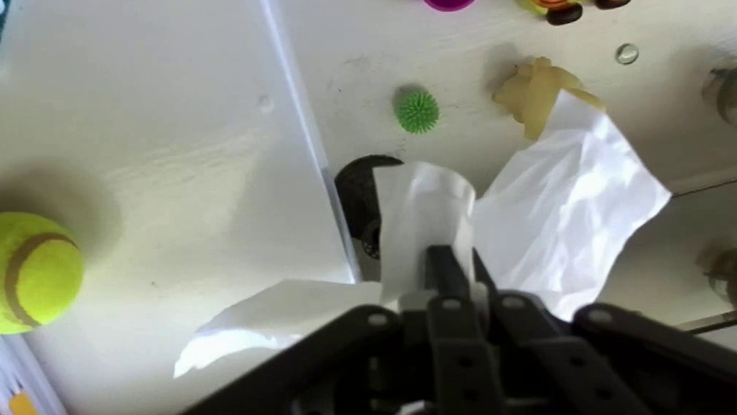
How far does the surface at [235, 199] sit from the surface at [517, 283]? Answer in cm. They're about 19.0 cm apart.
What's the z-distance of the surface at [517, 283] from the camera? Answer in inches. Estimated at 6.5 in.
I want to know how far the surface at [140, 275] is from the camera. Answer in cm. The depth is 32.7 cm.
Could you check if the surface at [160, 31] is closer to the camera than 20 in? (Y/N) Y
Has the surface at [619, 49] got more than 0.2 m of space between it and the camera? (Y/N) Y
